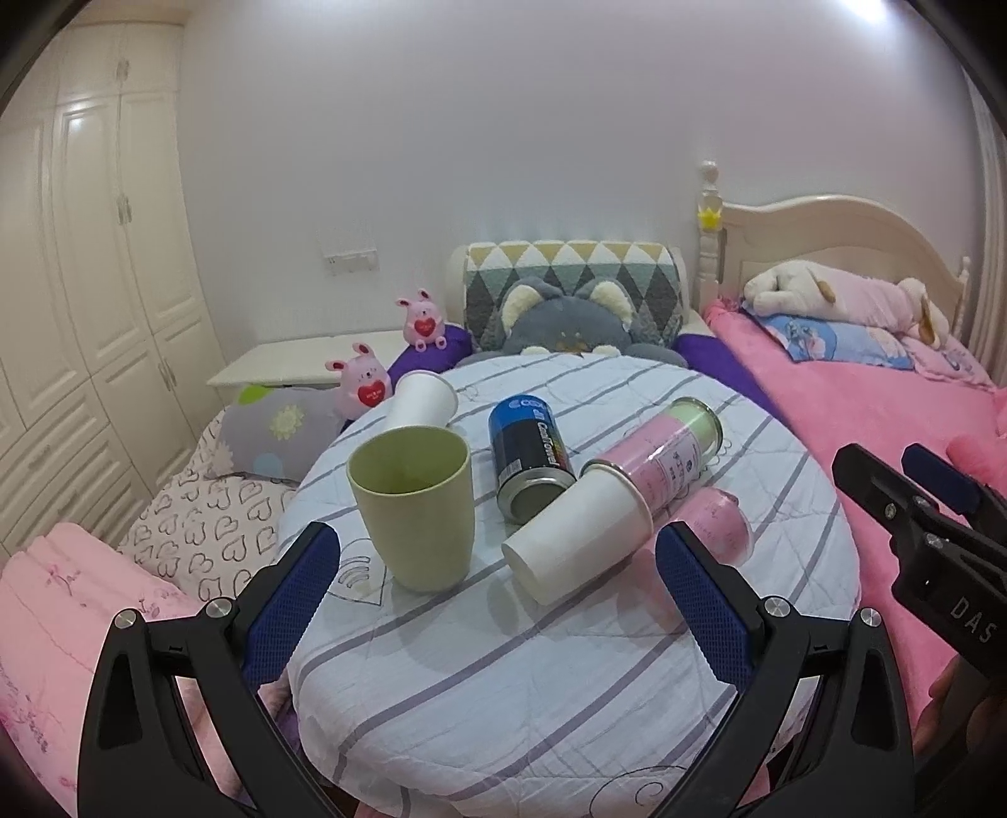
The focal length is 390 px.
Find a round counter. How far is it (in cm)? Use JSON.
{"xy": [566, 660], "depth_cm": 20.7}
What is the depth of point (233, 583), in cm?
71.4
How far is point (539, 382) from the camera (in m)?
0.518
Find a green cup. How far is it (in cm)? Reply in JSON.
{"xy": [413, 503], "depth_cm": 20.6}
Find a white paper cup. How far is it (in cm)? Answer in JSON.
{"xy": [576, 535], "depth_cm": 23.2}
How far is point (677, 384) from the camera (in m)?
0.481
